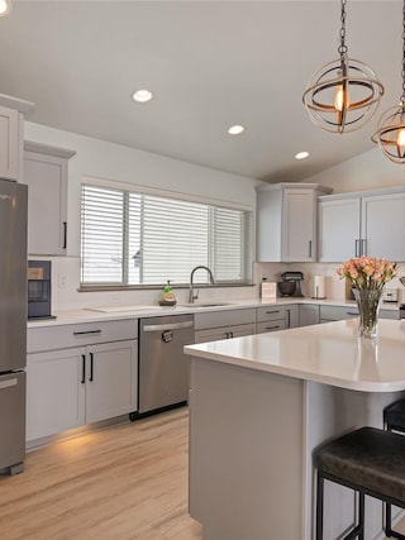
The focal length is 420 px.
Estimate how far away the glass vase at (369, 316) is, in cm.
227.9
